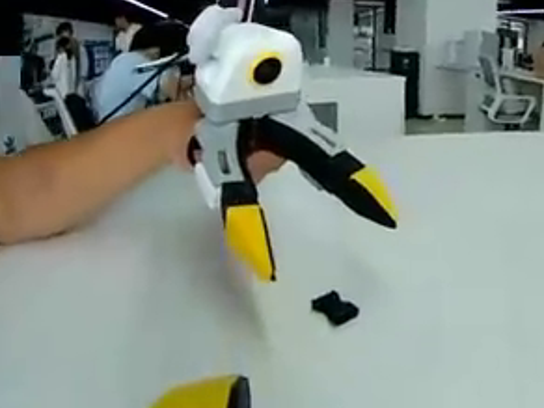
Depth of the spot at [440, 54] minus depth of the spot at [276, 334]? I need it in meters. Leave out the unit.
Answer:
3.885
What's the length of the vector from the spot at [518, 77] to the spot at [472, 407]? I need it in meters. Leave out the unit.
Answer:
3.374
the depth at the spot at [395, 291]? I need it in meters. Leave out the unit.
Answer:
0.263
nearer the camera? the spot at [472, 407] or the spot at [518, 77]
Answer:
spot at [472, 407]
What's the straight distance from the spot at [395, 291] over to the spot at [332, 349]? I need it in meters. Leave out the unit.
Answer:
0.072
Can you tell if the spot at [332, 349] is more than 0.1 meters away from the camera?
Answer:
Yes.
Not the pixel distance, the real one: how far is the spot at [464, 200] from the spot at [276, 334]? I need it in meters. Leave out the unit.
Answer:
0.278
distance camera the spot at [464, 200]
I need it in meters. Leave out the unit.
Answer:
0.399
